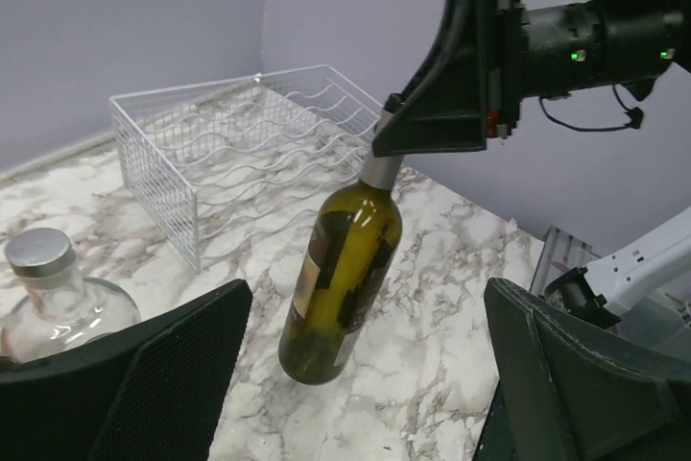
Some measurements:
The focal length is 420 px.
Q: If the image is given a quarter turn clockwise, would the bottle @ (358, 221) end up above or below the metal cap @ (39, 254)?
A: below
Q: Tracing a straight line with your finger from the bottle @ (358, 221) toward the metal cap @ (39, 254), do you move left or right?
A: left
